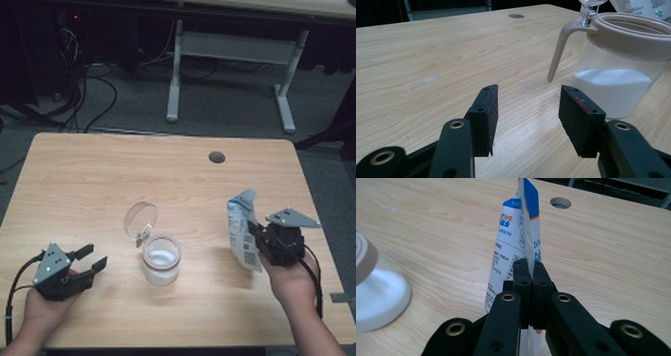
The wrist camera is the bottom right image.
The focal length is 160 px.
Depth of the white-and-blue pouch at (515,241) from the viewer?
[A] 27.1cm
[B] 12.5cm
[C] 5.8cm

B

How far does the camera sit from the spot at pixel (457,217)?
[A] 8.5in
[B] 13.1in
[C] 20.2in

B

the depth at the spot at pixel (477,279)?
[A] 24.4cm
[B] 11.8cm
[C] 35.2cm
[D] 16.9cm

A

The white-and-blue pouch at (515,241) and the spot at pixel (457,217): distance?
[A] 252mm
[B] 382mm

A

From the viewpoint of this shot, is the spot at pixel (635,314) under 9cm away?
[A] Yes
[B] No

B

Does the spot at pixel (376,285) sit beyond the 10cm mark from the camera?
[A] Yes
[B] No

A

